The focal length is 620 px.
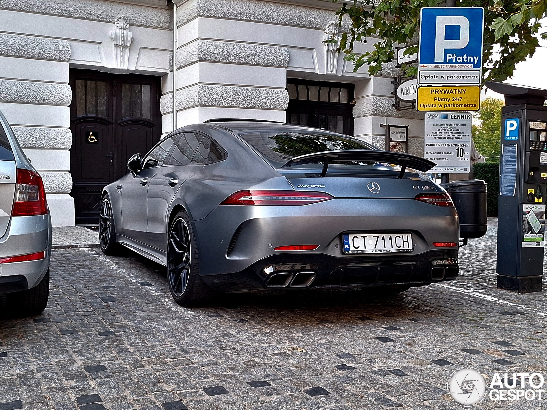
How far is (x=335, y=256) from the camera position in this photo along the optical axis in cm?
419

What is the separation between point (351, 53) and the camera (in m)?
12.8

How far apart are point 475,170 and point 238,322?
16160mm

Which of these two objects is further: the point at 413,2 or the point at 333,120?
the point at 333,120

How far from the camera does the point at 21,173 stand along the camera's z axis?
3881mm

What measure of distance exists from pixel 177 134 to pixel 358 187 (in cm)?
233

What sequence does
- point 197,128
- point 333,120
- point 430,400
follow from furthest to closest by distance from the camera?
point 333,120, point 197,128, point 430,400

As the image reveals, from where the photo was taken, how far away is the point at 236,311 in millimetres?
4781

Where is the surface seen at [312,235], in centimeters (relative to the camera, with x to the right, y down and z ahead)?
(26, 21, 414)

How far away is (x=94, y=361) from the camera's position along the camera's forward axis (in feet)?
11.5

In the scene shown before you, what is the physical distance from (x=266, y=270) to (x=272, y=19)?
365 inches

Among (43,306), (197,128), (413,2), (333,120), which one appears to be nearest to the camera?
(43,306)

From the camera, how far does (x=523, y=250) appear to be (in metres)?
5.79

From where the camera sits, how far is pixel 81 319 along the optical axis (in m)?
4.52

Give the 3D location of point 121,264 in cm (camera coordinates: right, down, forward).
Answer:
(-175, 68, 711)

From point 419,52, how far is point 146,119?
7.56 metres

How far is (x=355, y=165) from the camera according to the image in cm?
456

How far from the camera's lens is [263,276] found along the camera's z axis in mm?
4152

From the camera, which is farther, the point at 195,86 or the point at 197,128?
the point at 195,86

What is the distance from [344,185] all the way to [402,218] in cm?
47

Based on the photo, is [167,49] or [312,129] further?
[167,49]

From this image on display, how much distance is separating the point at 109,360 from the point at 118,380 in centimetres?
36

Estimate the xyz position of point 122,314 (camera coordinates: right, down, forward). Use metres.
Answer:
(-1.15, 0.83, 4.71)
